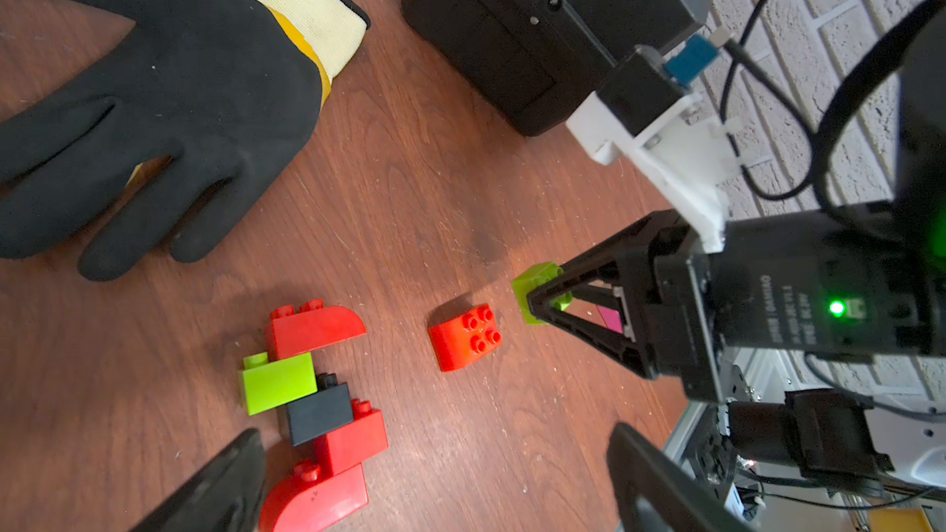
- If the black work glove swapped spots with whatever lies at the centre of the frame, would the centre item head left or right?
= left
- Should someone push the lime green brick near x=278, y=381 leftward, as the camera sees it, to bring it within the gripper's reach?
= no
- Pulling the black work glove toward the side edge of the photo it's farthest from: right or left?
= right
